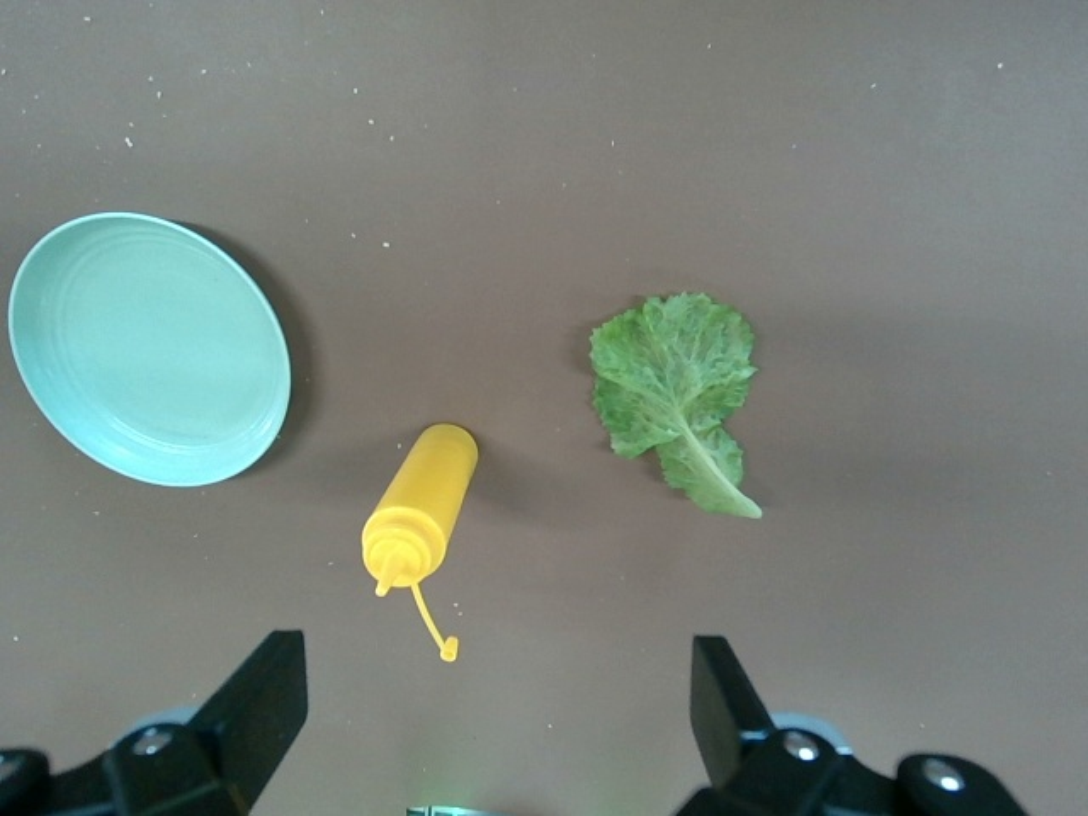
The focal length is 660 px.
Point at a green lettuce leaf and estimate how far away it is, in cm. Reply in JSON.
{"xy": [674, 369], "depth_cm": 44.7}
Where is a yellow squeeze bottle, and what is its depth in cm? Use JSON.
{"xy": [410, 527], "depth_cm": 35.8}
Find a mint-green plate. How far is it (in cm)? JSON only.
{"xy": [148, 347], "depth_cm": 47.7}
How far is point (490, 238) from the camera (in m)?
0.441
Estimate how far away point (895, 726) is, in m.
0.570
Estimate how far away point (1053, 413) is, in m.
0.462
